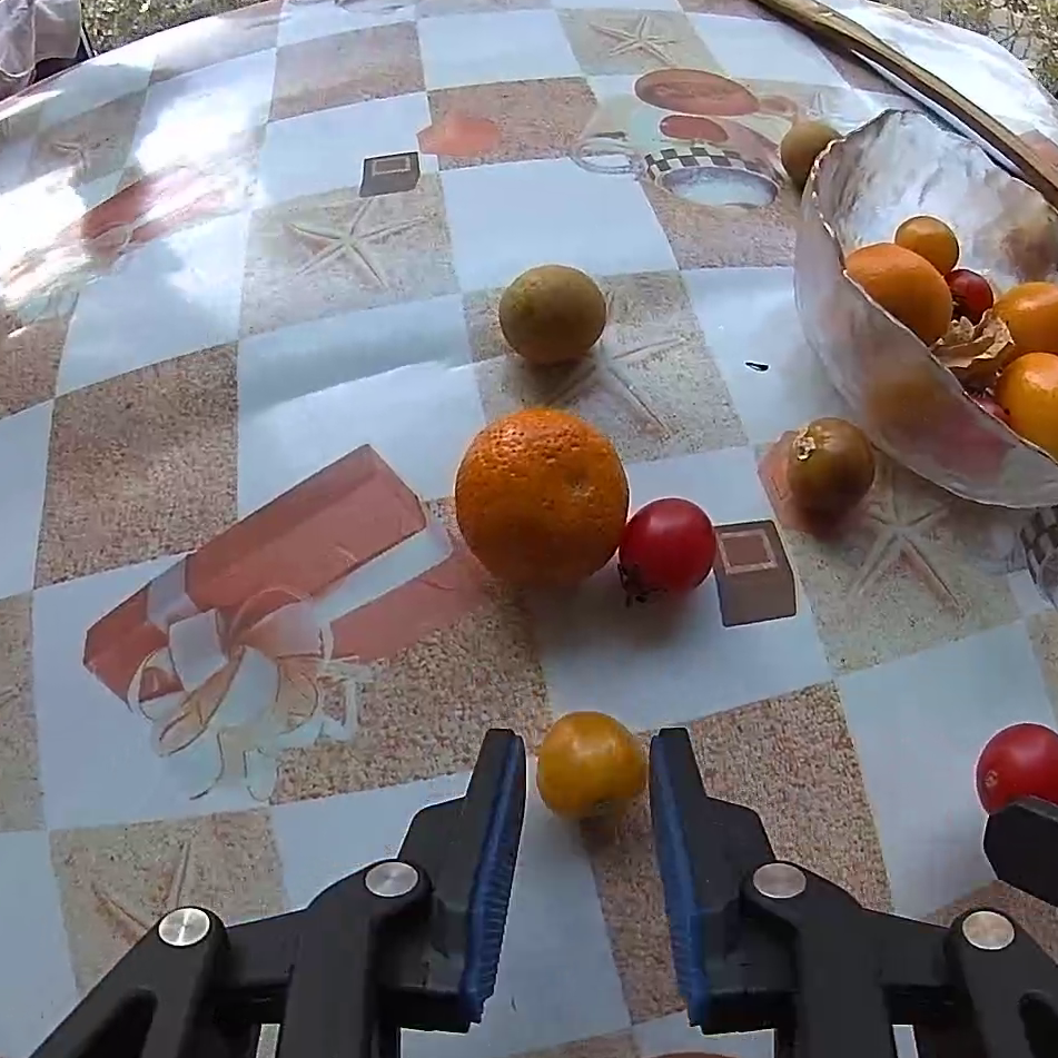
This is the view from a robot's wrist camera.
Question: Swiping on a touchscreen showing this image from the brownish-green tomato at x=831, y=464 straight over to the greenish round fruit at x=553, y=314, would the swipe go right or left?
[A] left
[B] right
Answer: [A]

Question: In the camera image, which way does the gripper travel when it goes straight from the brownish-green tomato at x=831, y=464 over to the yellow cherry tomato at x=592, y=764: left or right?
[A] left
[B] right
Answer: [A]

